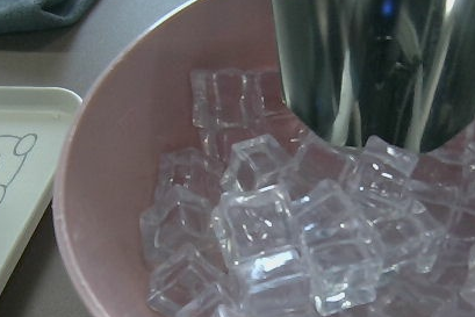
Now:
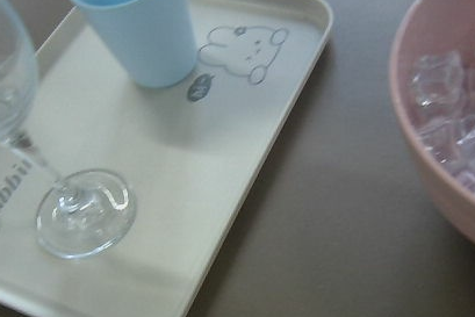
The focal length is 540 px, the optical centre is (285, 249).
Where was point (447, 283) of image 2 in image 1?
out of view
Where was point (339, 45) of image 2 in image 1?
hidden
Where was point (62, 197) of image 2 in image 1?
out of view
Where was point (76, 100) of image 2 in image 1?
out of view
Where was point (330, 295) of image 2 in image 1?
out of view
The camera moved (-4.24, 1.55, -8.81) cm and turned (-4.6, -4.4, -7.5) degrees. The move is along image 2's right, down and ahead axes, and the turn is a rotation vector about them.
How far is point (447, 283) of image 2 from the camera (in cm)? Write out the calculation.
In image 1: out of view, so can't triangulate
Depth ~ 31.1 cm
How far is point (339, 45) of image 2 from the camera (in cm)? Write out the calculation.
In image 1: hidden, so can't triangulate
Depth ~ 42.2 cm
